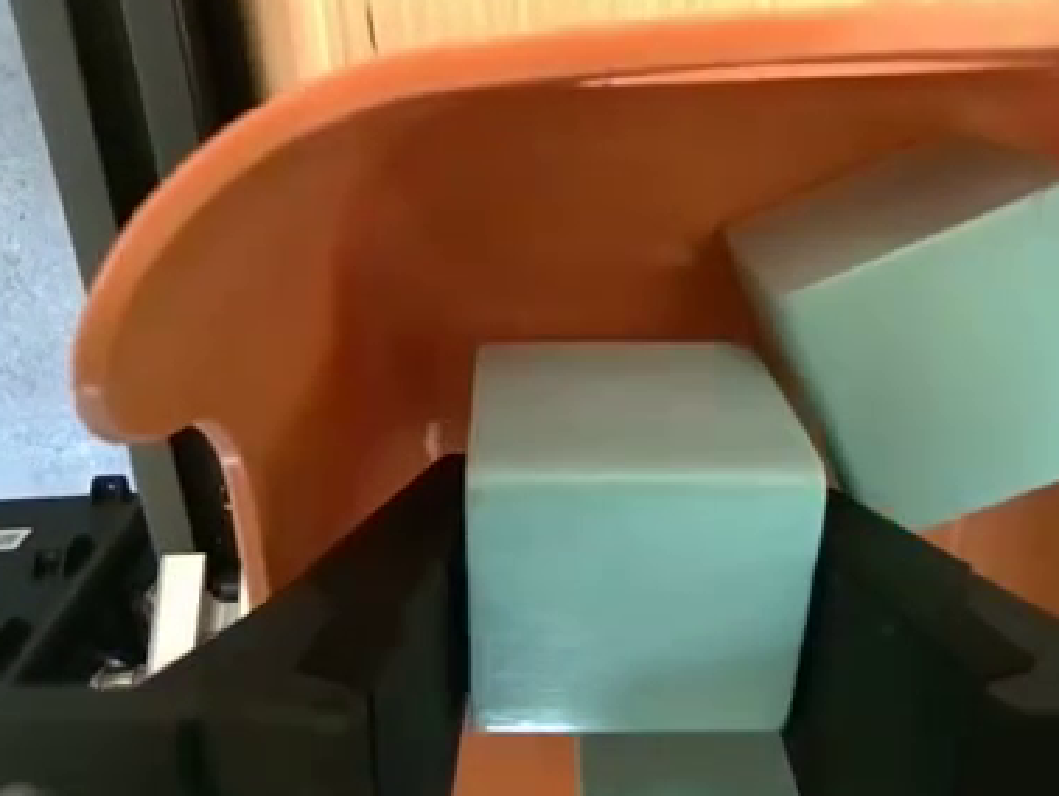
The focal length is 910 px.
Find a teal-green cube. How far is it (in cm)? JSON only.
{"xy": [640, 500], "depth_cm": 8.0}
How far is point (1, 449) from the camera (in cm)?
101.8
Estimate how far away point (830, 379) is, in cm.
9.3
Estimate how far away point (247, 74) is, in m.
0.109
